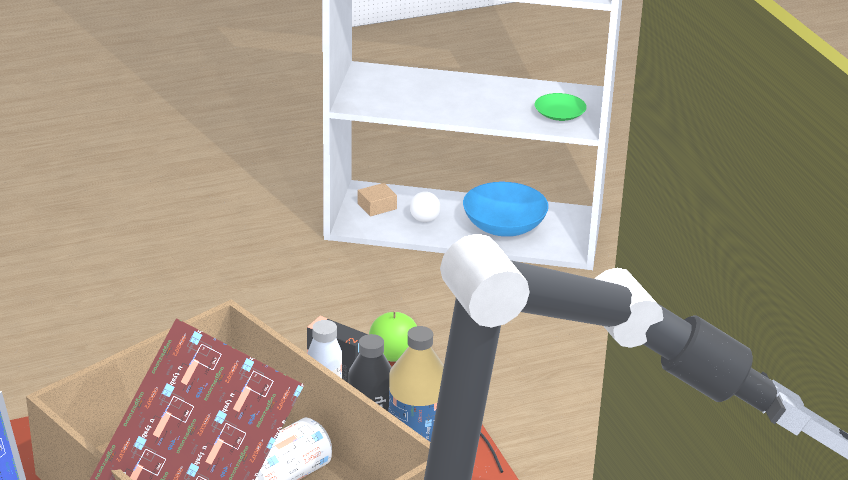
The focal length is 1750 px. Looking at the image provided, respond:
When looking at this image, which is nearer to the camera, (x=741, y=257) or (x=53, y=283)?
(x=741, y=257)

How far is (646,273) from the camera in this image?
7.747 feet

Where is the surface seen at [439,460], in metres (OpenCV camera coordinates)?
(0.014, 0.203, 1.607)

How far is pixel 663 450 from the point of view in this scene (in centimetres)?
241.4

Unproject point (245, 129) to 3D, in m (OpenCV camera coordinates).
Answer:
(-0.423, -0.262, 4.141)

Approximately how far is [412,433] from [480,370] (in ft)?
1.512

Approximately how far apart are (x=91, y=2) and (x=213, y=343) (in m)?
2.906

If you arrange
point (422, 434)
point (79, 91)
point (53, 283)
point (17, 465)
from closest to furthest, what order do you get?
point (17, 465) < point (422, 434) < point (53, 283) < point (79, 91)

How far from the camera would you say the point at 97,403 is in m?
2.109

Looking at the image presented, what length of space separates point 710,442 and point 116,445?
793 mm

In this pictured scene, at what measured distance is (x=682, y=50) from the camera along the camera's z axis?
215.3cm

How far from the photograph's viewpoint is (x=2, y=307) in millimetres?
3516

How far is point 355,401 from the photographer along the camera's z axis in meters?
2.057

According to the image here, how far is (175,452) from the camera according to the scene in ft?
6.372

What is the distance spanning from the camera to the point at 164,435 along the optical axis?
1942 mm

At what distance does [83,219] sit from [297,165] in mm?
514

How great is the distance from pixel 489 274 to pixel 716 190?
0.721 metres

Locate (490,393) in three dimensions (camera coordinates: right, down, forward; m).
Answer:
(0.127, 0.292, 3.326)

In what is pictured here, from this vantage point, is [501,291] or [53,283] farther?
[53,283]

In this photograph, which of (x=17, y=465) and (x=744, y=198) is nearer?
(x=17, y=465)

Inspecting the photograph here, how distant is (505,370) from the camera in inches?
133.34

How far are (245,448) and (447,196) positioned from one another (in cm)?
197.9

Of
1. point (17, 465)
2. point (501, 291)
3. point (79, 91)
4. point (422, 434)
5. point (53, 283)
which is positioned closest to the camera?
point (501, 291)
